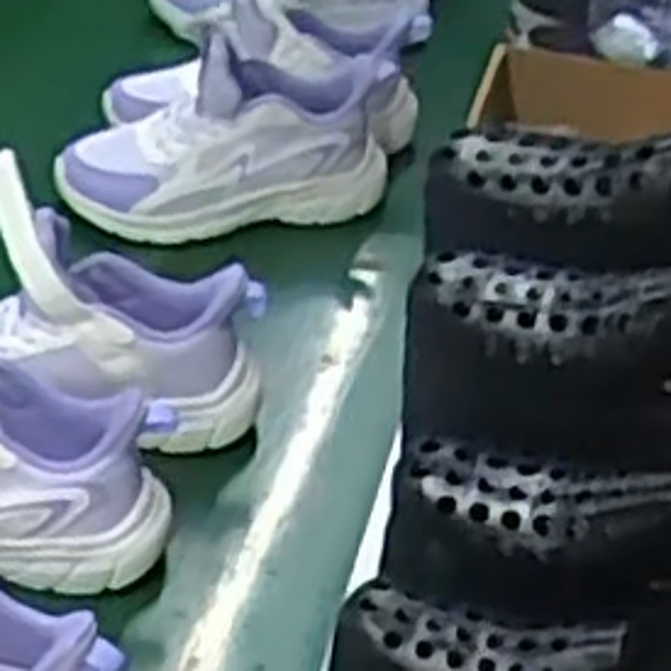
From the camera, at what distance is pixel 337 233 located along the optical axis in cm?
111.9

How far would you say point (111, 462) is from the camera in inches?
31.10

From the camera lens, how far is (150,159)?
1071mm

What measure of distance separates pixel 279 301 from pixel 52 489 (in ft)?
1.16

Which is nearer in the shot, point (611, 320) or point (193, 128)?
point (611, 320)

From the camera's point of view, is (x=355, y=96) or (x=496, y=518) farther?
(x=355, y=96)

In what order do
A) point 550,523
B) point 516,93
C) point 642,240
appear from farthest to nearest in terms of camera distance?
point 516,93 → point 642,240 → point 550,523

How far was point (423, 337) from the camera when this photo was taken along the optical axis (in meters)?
0.74

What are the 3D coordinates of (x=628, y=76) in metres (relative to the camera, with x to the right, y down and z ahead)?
(0.197, -0.174, 1.050)

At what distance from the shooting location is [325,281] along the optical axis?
1.14 m

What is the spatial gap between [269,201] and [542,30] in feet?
0.75

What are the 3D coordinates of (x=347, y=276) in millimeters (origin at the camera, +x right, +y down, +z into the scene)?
(9, -43, 1135)

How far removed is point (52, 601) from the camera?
80.6cm

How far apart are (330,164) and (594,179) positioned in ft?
1.15

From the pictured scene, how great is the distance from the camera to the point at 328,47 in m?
1.14

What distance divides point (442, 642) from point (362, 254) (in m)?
0.47

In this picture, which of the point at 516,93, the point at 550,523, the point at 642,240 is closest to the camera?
the point at 550,523

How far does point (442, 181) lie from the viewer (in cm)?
79.7

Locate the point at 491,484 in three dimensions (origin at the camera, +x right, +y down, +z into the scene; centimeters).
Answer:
(7.2, 6.9, 70.4)

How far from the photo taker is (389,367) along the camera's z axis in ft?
3.57

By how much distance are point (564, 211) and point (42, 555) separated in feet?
1.07

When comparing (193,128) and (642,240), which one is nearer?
(642,240)

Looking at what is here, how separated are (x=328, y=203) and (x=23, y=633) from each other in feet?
1.59
